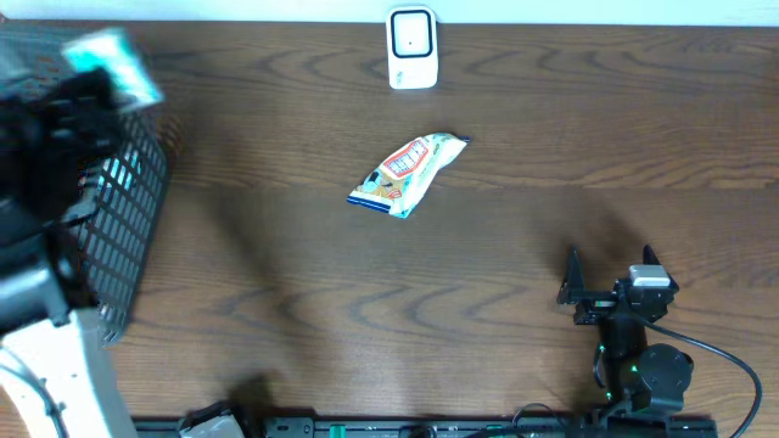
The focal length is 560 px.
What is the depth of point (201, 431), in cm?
65.3
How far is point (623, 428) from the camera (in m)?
0.637
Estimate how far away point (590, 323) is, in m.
0.739
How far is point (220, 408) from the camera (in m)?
0.699
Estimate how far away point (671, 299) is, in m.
0.713
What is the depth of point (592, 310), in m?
0.690
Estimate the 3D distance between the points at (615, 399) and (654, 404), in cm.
8.8
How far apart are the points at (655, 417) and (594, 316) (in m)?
0.134
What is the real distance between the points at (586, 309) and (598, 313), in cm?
1.7
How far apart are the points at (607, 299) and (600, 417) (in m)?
0.141
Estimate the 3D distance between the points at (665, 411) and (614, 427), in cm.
6.6
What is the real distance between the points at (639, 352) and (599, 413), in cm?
10.8
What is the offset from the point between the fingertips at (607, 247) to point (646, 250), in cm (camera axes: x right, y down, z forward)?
4.7, 0.3, -1.4
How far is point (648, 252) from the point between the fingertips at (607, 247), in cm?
5.0
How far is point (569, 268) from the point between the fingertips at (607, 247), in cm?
6.1
